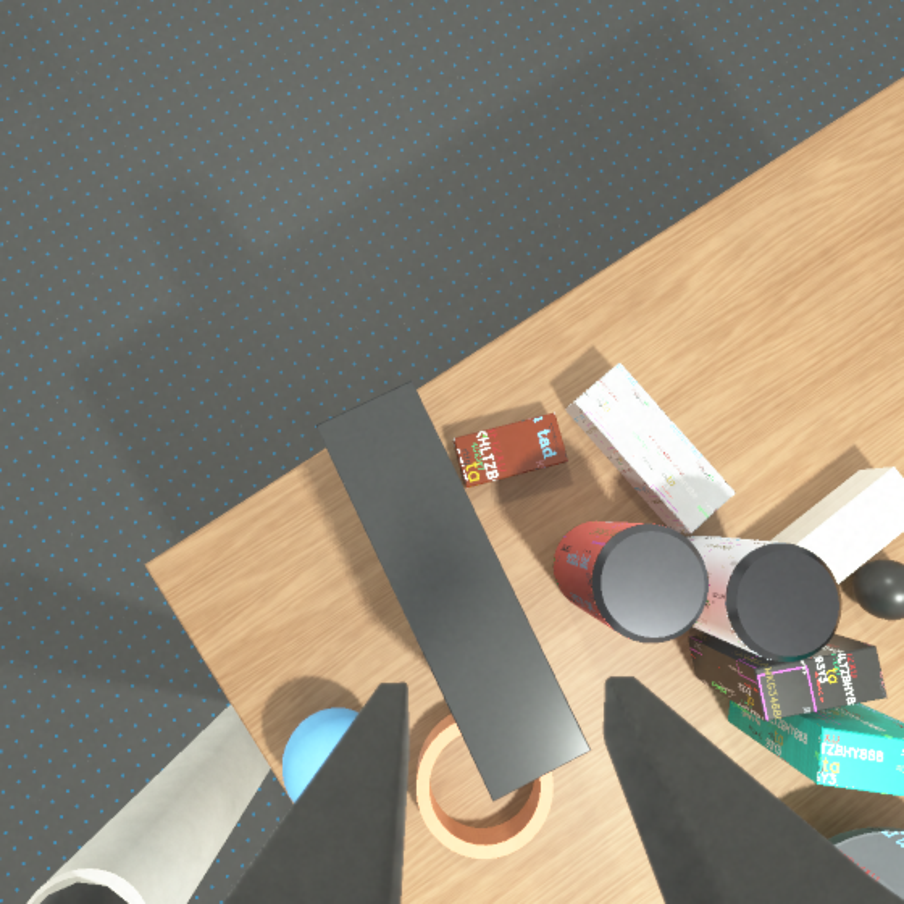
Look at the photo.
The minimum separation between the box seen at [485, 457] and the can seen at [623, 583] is 5 cm.
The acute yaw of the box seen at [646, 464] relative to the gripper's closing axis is 50°.
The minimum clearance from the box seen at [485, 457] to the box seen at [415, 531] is 1 cm.
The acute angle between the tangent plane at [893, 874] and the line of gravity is 62°.
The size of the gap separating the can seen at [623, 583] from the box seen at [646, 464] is 3 cm.
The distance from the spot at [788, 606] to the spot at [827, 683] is 6 cm.
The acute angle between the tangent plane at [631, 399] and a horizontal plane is 0°.
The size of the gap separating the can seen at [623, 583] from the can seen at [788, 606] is 1 cm.
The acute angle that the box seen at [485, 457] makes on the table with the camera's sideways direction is 15°.
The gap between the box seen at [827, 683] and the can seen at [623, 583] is 5 cm.
